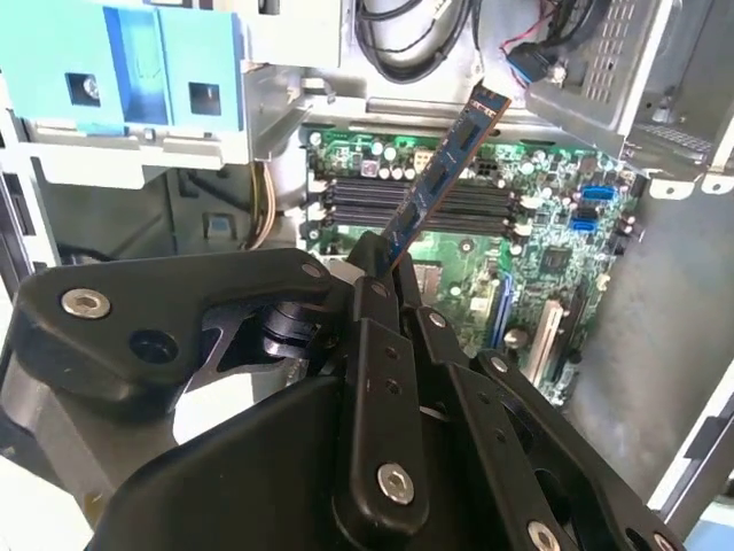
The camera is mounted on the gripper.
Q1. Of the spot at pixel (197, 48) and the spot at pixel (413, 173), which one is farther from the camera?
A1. The spot at pixel (413, 173).

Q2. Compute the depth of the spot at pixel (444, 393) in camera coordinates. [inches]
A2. 3.7 in.

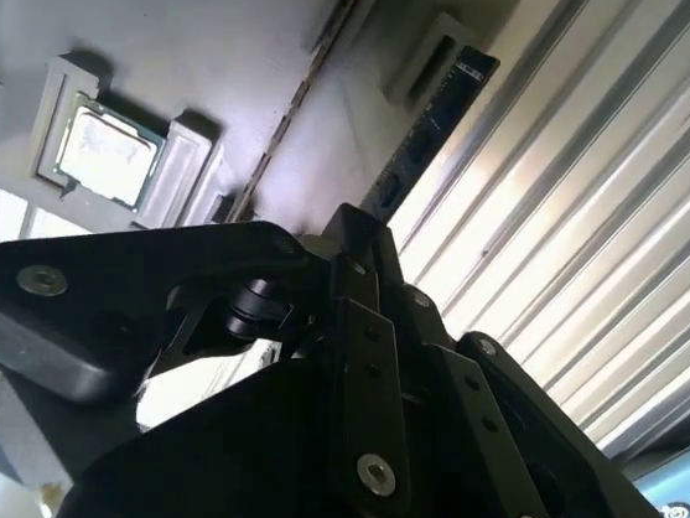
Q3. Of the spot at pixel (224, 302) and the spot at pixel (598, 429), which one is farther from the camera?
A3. The spot at pixel (598, 429).

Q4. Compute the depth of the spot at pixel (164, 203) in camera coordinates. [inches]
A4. 8.2 in.

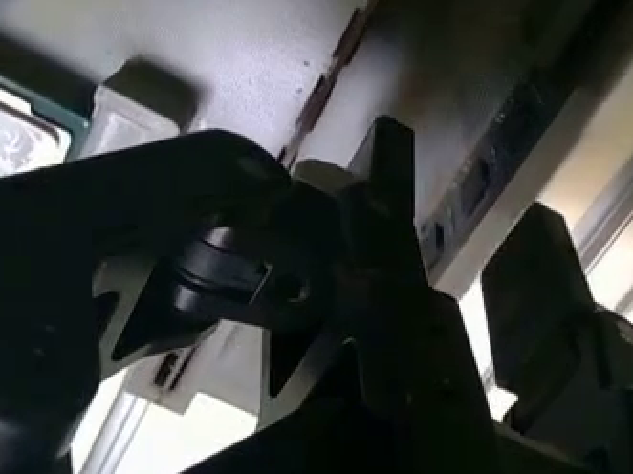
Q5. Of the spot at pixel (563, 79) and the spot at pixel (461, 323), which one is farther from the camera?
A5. The spot at pixel (563, 79).

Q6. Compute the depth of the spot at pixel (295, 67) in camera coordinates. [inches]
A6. 6.1 in.

